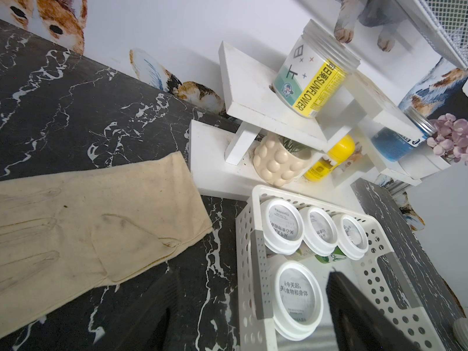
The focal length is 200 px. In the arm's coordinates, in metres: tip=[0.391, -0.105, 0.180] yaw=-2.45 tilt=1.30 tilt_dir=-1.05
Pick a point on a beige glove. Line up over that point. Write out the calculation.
Beige glove: pixel (75, 230)
Spot straight below the gripper: (171, 332)
Error right in the picture ≈ -0.116 m
Error up in the picture ≈ 0.066 m
Picture right, in the arm's axes = (cos(yaw), sin(yaw)) = (cos(-2.45), sin(-2.45)) = (-0.770, -0.638)
Picture up, in the arm's axes = (-sin(yaw), cos(yaw)) = (0.638, -0.770)
Move = error right * picture right + error up * picture up = -0.116 * (-0.770, -0.638) + 0.066 * (0.638, -0.770) = (0.131, 0.023) m
New position = tip + move = (0.391, -0.105) + (0.131, 0.023) = (0.522, -0.082) m
Distance to move = sqrt(0.131^2 + 0.023^2) = 0.133 m
Lined up to begin with (within 0.02 m)? 0.133 >= 0.02, so no
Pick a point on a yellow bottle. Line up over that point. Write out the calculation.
Yellow bottle: pixel (342, 150)
Spot straight below the gripper: (171, 332)
Error right in the picture ≈ 0.240 m
Error up in the picture ≈ 0.292 m
Picture right, in the arm's axes = (cos(yaw), sin(yaw)) = (cos(-2.45), sin(-2.45)) = (-0.770, -0.638)
Picture up, in the arm's axes = (-sin(yaw), cos(yaw)) = (0.638, -0.770)
Move = error right * picture right + error up * picture up = 0.240 * (-0.770, -0.638) + 0.292 * (0.638, -0.770) = (0.001, -0.378) m
New position = tip + move = (0.391, -0.105) + (0.001, -0.378) = (0.392, -0.483) m
Distance to move = sqrt(0.001^2 + (-0.378)^2) = 0.378 m
Lined up to begin with (within 0.02 m)? 0.378 >= 0.02, so no
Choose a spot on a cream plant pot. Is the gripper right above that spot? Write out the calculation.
Cream plant pot: pixel (277, 166)
Spot straight below the gripper: (171, 332)
Error right in the picture ≈ 0.106 m
Error up in the picture ≈ 0.224 m
Picture right, in the arm's axes = (cos(yaw), sin(yaw)) = (cos(-2.45), sin(-2.45)) = (-0.770, -0.638)
Picture up, in the arm's axes = (-sin(yaw), cos(yaw)) = (0.638, -0.770)
Move = error right * picture right + error up * picture up = 0.106 * (-0.770, -0.638) + 0.224 * (0.638, -0.770) = (0.061, -0.240) m
New position = tip + move = (0.391, -0.105) + (0.061, -0.240) = (0.452, -0.345) m
Distance to move = sqrt(0.061^2 + (-0.240)^2) = 0.248 m
Lined up (within 0.02 m)? 0.248 >= 0.02, so no
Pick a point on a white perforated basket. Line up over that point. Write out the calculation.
White perforated basket: pixel (410, 319)
Spot straight below the gripper: (171, 332)
Error right in the picture ≈ 0.363 m
Error up in the picture ≈ 0.033 m
Picture right, in the arm's axes = (cos(yaw), sin(yaw)) = (cos(-2.45), sin(-2.45)) = (-0.770, -0.638)
Picture up, in the arm's axes = (-sin(yaw), cos(yaw)) = (0.638, -0.770)
Move = error right * picture right + error up * picture up = 0.363 * (-0.770, -0.638) + 0.033 * (0.638, -0.770) = (-0.258, -0.257) m
New position = tip + move = (0.391, -0.105) + (-0.258, -0.257) = (0.133, -0.362) m
Distance to move = sqrt((-0.258)^2 + (-0.257)^2) = 0.364 m
Lined up to begin with (within 0.02 m)? 0.364 >= 0.02, so no
